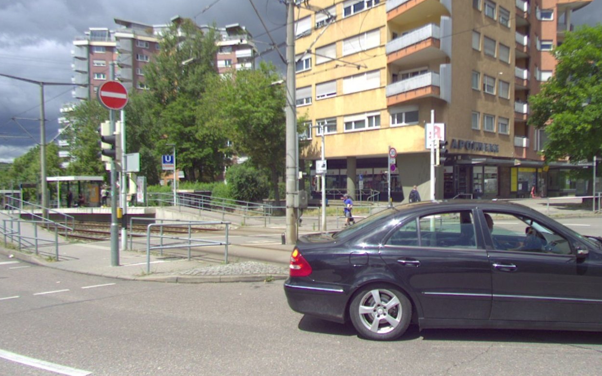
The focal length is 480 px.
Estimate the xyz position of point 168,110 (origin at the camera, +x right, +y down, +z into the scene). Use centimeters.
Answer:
(-1781, -1022, 6752)

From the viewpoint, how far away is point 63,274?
991 cm

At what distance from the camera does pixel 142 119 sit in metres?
68.9

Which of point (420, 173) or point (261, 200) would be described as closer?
point (420, 173)

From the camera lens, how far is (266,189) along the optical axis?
43.9 metres

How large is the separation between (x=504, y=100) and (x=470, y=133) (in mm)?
6381

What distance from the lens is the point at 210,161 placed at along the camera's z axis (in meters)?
65.8

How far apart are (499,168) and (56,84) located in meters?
33.8

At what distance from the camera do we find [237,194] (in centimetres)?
4441

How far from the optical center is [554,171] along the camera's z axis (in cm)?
4727

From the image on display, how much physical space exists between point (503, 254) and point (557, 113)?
26.0 meters

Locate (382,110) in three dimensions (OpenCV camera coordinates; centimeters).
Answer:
(561, -518, 3273)

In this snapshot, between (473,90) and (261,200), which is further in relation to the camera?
(261,200)

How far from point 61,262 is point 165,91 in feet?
202

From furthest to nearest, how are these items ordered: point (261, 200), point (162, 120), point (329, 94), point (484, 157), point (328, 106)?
1. point (162, 120)
2. point (261, 200)
3. point (329, 94)
4. point (328, 106)
5. point (484, 157)

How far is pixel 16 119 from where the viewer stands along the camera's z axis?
112 ft

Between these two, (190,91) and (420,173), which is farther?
(190,91)

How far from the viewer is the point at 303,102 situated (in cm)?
3977

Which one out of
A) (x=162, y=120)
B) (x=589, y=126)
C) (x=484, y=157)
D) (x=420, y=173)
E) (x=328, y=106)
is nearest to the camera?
(x=589, y=126)

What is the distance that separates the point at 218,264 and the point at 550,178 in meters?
45.7

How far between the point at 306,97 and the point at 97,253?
91.9ft

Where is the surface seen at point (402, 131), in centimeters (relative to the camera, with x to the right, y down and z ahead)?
(666, -359, 3126)

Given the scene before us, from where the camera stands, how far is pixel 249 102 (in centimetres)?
3692
